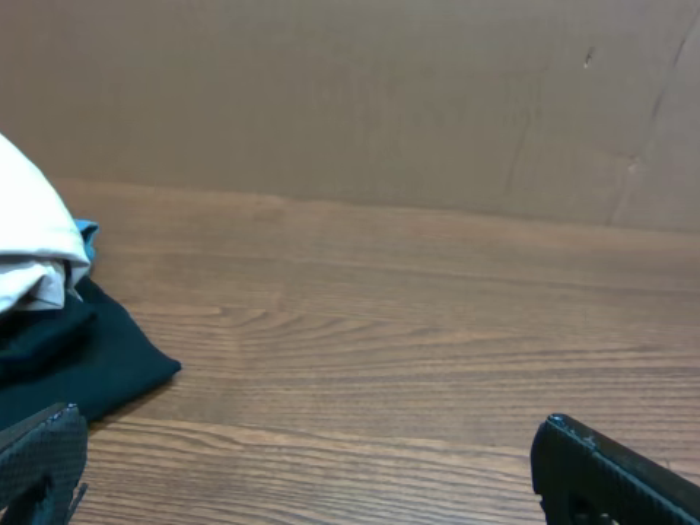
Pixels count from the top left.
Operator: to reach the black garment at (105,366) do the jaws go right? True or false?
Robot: false
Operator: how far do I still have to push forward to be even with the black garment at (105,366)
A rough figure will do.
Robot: 7 inches
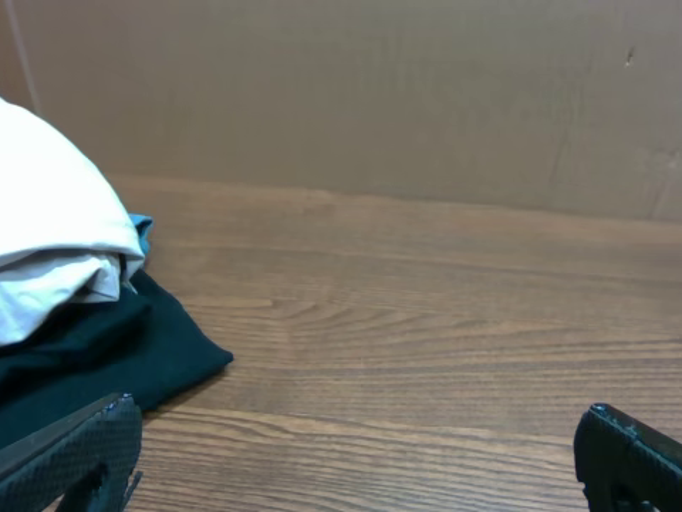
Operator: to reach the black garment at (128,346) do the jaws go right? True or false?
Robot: false
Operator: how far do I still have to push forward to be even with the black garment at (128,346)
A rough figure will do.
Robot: 7 inches
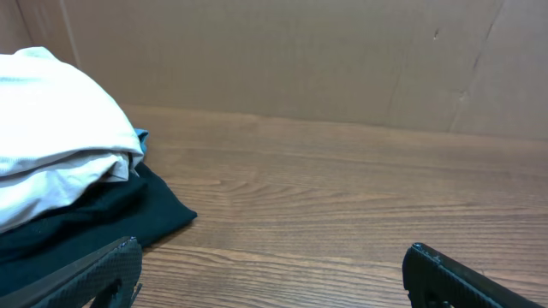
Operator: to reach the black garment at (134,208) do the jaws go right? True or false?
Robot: false
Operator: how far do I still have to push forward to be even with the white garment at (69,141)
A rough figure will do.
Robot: 6 inches
